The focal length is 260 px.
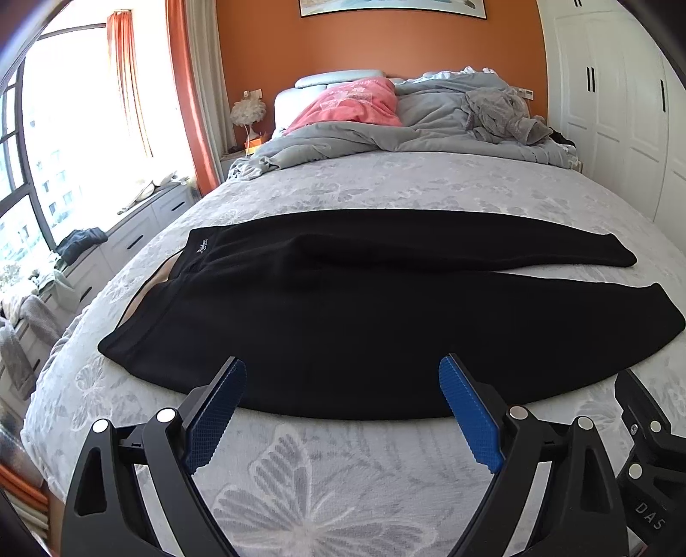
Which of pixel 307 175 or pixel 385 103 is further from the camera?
pixel 385 103

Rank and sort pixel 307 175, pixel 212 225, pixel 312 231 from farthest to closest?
pixel 307 175
pixel 212 225
pixel 312 231

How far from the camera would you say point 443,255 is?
0.329 m

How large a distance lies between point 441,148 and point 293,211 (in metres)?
0.794

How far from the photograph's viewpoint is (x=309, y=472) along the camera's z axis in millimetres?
158

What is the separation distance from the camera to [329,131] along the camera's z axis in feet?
3.058

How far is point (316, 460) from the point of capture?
0.545ft

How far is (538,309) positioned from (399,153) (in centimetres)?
89.5

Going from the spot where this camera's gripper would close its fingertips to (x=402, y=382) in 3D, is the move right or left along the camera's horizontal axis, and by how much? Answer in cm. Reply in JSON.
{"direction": "right", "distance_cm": 4.8}

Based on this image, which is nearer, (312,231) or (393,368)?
(393,368)

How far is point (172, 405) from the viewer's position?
0.203 m

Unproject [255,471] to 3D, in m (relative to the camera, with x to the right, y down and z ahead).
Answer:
(-0.068, 0.140, 0.159)

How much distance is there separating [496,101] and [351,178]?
99.1 cm

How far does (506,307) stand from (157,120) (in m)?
2.383

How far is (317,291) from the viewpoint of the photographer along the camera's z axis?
0.305 metres

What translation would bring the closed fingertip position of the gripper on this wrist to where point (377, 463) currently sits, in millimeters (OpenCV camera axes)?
(23, 92, 30)

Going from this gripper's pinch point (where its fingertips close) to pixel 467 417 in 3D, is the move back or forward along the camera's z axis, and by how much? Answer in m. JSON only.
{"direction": "back", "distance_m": 0.048}

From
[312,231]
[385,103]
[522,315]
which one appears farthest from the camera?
[385,103]

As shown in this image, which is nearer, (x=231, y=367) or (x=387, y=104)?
(x=231, y=367)

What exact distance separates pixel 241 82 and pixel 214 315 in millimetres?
2288

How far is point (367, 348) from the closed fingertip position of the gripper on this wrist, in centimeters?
11.3

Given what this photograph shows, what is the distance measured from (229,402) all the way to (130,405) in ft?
0.755

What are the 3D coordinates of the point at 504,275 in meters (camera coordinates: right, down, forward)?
(0.206, -0.017, 0.299)

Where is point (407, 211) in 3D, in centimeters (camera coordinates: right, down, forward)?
(11.3, -13.8, 45.8)

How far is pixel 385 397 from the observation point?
0.652ft

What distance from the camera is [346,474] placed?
0.156 m

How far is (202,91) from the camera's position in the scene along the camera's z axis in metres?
1.304
